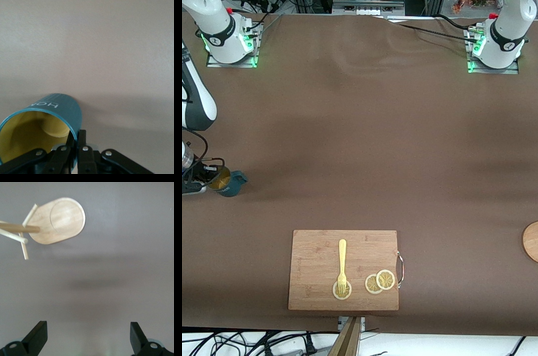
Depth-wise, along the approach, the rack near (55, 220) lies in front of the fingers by 36.0 cm.
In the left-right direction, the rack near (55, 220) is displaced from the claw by 14.5 cm to the left.
